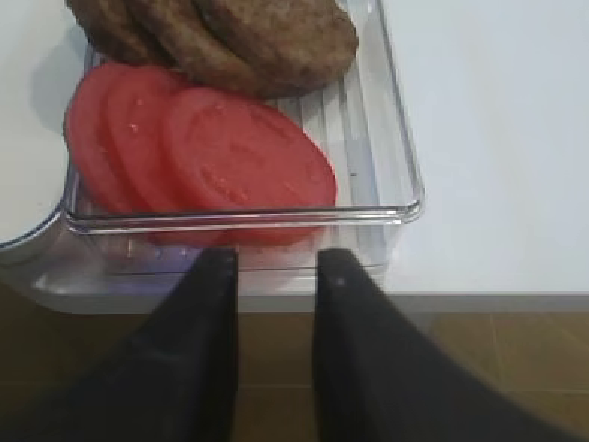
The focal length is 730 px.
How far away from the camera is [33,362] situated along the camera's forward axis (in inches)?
43.67

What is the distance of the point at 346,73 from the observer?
363 millimetres

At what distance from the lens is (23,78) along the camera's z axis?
1.176 ft

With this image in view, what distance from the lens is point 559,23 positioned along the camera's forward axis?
0.398 m

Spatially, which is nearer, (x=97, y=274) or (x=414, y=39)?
(x=97, y=274)

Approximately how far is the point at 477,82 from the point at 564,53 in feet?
0.175

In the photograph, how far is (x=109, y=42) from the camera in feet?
1.068

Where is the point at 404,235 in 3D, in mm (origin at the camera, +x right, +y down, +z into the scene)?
(48, 6, 323)

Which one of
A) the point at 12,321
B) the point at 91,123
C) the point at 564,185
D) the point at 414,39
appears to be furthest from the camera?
the point at 12,321

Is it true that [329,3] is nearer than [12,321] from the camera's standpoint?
Yes

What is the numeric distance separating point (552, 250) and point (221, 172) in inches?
5.79

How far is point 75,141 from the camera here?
293 millimetres

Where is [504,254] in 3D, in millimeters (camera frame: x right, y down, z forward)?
(90, 14, 320)

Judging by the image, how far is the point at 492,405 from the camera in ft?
0.244

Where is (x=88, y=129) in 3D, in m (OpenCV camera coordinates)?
(-0.084, -0.038, 0.295)

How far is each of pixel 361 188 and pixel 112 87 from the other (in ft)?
0.389

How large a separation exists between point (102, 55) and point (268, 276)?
131mm

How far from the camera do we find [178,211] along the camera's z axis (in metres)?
0.284

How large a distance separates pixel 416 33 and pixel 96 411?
35.3cm

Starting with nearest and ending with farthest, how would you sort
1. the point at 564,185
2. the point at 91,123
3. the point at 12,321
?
1. the point at 91,123
2. the point at 564,185
3. the point at 12,321

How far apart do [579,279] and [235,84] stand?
0.170 metres

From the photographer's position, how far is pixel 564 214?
13.07 inches

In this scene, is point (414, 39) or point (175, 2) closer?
point (175, 2)
